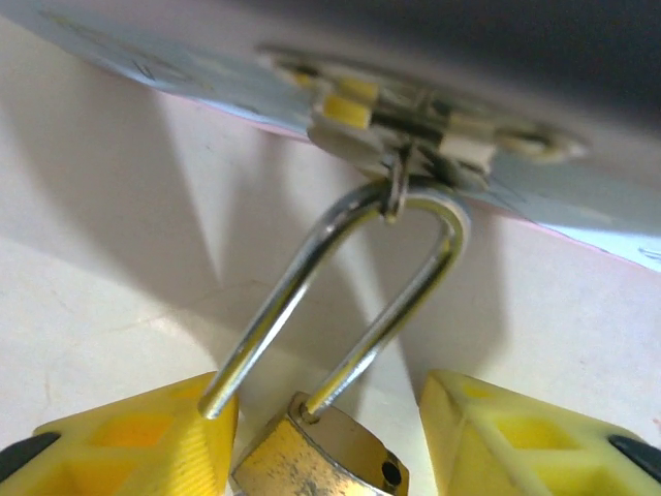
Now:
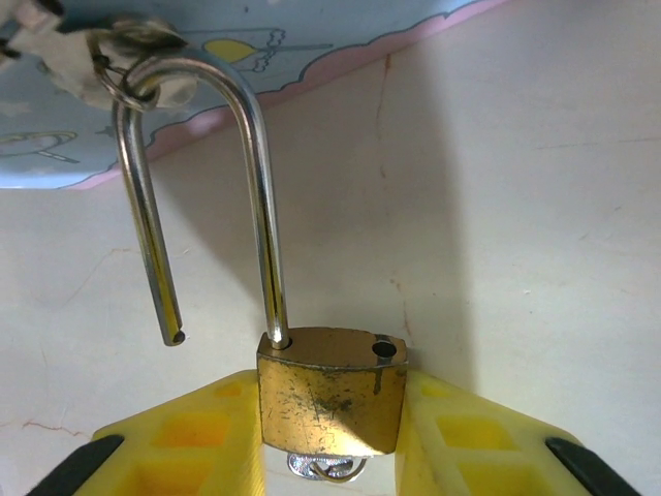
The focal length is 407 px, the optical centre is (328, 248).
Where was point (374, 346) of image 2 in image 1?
on the gripper
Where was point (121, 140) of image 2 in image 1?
moved
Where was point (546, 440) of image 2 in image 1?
on the gripper
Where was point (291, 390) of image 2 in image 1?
moved
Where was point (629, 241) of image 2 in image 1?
out of view
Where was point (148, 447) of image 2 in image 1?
on the gripper
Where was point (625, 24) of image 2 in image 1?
out of view
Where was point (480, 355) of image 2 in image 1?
out of view
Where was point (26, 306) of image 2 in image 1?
[36, 309]
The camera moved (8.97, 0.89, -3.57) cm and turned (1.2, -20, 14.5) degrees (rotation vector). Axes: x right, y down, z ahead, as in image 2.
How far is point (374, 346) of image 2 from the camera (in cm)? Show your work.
Same point in image 1: it moves with the camera, so can't triangulate
Depth by eye ~ 8.7 cm
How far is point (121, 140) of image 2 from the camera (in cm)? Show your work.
Same point in image 1: it moved, so can't triangulate
Depth by eye ~ 6.6 cm
